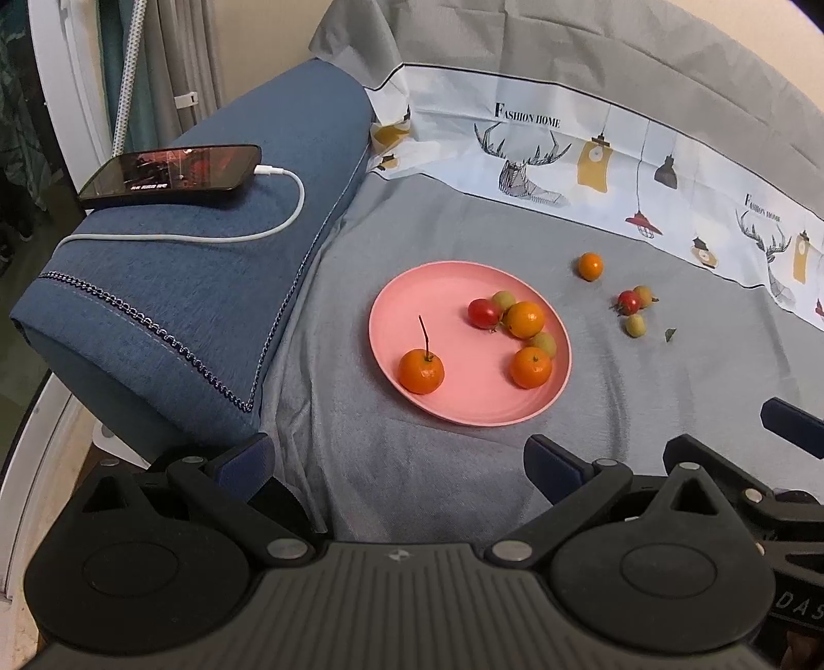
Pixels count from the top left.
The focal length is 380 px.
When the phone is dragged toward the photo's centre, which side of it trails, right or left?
left
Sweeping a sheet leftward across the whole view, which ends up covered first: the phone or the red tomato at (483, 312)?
the red tomato
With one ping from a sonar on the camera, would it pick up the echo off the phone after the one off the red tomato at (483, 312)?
no
